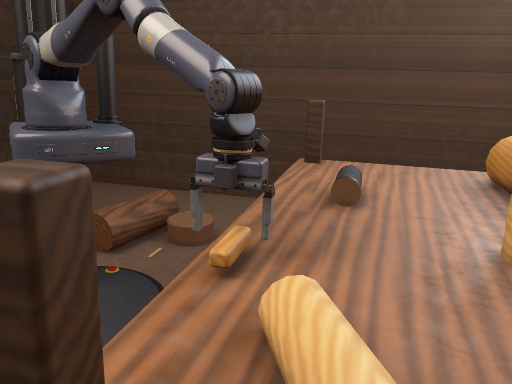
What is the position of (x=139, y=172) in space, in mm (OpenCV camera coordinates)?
(-1023, -171, 3736)

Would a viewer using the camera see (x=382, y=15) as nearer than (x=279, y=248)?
No

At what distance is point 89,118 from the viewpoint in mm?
3740

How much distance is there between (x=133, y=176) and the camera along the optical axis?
3761 mm

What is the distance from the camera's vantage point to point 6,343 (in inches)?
10.03

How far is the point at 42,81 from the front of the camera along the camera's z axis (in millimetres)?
1020

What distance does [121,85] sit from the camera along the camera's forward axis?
3.59m

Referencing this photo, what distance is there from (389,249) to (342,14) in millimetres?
2637

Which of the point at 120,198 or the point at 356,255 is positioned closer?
the point at 356,255

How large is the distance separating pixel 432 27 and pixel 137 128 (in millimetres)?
2407

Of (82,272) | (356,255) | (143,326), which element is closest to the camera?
(82,272)

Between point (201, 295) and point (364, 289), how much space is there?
0.24 meters

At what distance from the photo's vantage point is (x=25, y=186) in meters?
0.23

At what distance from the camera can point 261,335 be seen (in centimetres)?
50.8

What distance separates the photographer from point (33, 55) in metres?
0.99

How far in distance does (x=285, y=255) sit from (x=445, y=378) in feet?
1.14

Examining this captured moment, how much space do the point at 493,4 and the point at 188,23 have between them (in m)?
2.15

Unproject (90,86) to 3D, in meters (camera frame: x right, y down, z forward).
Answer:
(-1.426, -0.909, 3.665)

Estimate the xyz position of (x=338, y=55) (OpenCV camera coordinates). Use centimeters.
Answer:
(59.9, -99.1, 308.7)

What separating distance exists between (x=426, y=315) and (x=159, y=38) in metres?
0.59

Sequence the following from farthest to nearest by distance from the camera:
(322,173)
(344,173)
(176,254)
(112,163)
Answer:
(112,163), (176,254), (322,173), (344,173)

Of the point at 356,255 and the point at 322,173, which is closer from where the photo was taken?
the point at 356,255

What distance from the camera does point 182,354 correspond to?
46.8 centimetres
